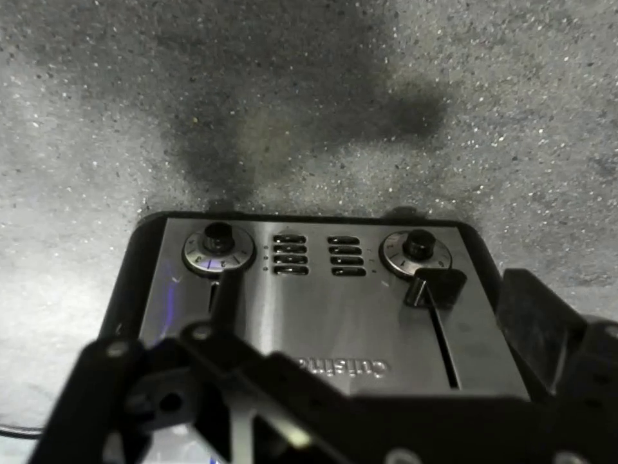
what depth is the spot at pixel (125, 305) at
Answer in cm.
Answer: 29.2 centimeters
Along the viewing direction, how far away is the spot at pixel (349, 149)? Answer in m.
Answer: 0.333 meters
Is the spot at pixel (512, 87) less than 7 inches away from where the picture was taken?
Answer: no
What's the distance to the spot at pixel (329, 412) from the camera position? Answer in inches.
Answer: 3.2 inches
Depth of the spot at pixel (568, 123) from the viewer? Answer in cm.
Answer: 33.1 centimeters
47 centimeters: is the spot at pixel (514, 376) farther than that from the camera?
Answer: no
